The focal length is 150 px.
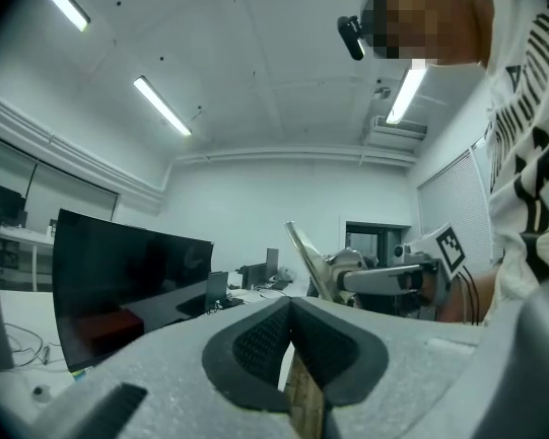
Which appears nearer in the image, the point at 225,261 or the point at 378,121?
the point at 378,121

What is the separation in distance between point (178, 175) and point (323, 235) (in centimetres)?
381.9

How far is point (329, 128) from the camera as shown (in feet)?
8.35

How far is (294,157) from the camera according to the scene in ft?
8.49

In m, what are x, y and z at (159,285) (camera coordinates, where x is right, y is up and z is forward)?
(-0.398, -0.223, 0.444)

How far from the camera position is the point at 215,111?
2.45m

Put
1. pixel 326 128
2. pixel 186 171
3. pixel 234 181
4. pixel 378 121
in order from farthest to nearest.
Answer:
pixel 186 171
pixel 234 181
pixel 326 128
pixel 378 121

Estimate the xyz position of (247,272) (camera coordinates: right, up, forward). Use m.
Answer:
(-0.283, -0.534, 1.506)

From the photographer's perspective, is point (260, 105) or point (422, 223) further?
point (260, 105)

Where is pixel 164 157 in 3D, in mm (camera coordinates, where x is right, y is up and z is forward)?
(-2739, 1530, 3292)

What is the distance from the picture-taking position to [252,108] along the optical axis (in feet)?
7.83

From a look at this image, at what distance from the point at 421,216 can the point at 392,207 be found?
53.6 cm

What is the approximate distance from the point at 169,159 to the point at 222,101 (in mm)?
2084

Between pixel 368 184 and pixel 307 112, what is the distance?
1683 mm

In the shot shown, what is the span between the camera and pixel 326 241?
7.995 feet

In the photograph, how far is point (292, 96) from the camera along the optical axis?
2.06m

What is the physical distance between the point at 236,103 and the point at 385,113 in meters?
2.53

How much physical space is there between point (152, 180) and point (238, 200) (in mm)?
2250

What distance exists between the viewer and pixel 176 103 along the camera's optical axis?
2.23 m

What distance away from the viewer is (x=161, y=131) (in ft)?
9.30

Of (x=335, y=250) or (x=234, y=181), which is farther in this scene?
(x=234, y=181)

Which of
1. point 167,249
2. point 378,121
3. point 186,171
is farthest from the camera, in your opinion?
point 186,171

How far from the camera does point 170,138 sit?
3.11 m
